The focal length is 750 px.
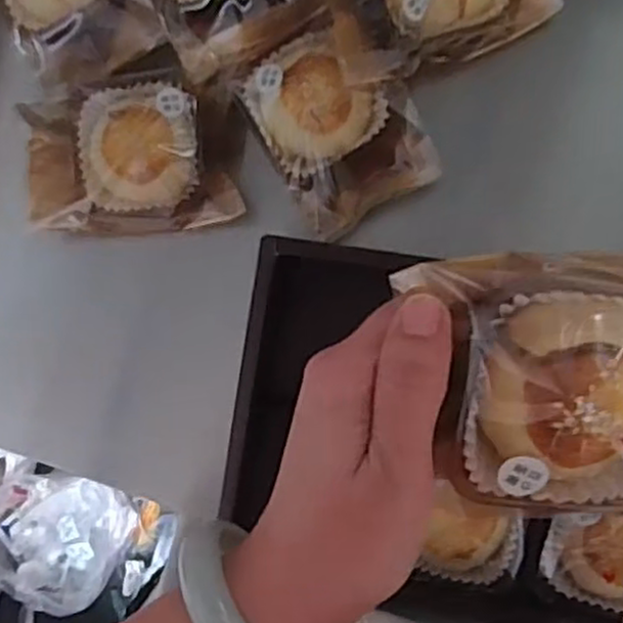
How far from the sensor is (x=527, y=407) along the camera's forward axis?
217mm

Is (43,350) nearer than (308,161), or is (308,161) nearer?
(308,161)

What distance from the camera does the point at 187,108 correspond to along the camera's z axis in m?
0.428

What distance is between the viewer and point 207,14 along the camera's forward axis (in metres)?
0.438

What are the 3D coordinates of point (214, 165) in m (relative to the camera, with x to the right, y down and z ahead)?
(-0.054, -0.078, 0.433)

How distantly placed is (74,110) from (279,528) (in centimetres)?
30.1

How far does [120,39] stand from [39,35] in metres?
0.044

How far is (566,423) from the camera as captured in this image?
8.36 inches

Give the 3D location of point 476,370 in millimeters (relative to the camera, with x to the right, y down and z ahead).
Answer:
(49, 18, 223)

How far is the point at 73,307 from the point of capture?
1414 mm

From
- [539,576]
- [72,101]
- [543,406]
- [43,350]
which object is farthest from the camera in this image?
[43,350]

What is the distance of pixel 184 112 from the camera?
0.427 metres

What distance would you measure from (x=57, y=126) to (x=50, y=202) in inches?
1.64

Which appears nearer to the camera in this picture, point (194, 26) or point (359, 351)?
point (359, 351)

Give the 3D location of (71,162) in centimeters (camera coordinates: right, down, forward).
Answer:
(-13.6, -8.1, 44.3)

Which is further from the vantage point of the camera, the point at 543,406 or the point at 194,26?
the point at 194,26

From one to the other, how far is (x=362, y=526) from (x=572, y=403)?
0.069 metres

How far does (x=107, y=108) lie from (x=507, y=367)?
296mm

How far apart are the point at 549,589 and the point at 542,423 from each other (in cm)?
22.5

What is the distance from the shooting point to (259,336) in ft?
1.308

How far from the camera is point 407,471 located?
21.3 cm

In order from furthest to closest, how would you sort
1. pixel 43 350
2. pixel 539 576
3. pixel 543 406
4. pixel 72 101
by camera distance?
pixel 43 350 → pixel 72 101 → pixel 539 576 → pixel 543 406

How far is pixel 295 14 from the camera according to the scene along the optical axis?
1.420ft
